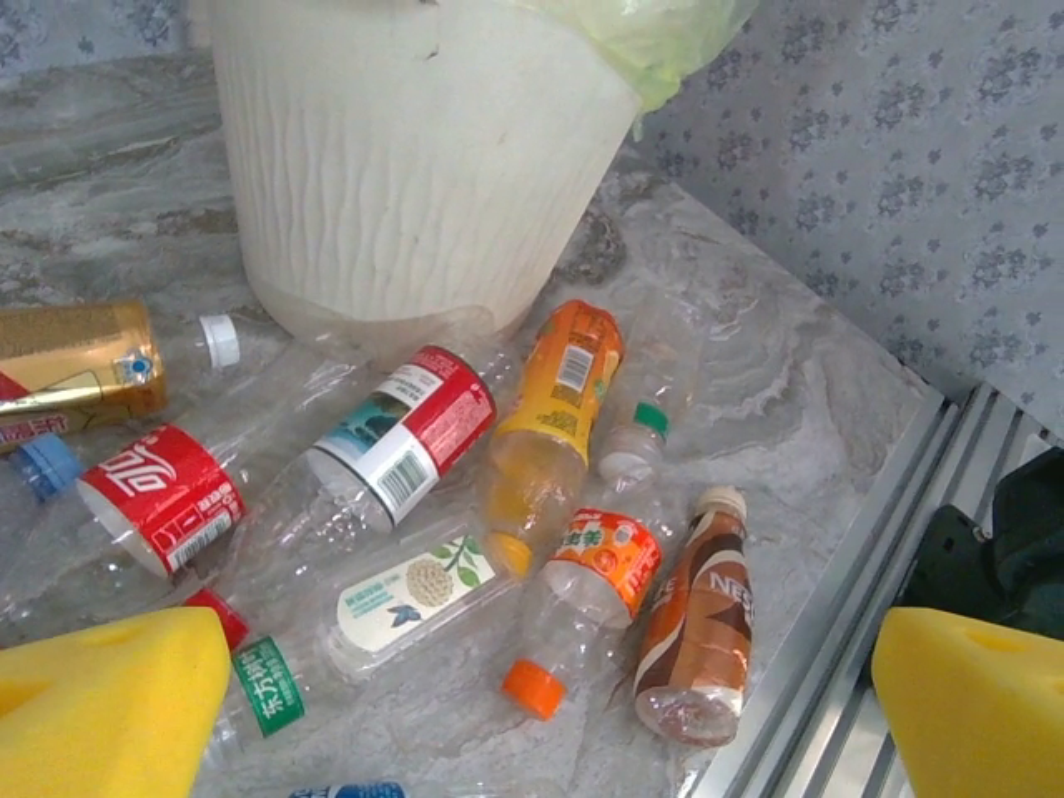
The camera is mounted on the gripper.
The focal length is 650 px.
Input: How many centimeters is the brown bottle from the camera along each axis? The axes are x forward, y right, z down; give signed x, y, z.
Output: [33.8, 8.1, 12.9]
